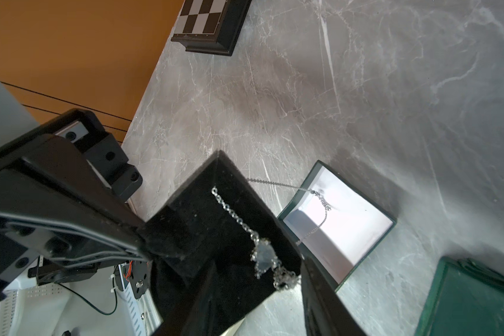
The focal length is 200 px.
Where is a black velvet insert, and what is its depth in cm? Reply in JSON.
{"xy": [191, 234], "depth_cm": 9.1}
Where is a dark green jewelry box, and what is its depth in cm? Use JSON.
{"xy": [304, 185], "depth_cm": 23.1}
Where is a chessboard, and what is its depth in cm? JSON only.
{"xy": [210, 18], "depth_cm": 34.5}
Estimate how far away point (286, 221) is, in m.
0.244
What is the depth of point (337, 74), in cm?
23.8
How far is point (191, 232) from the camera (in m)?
0.091
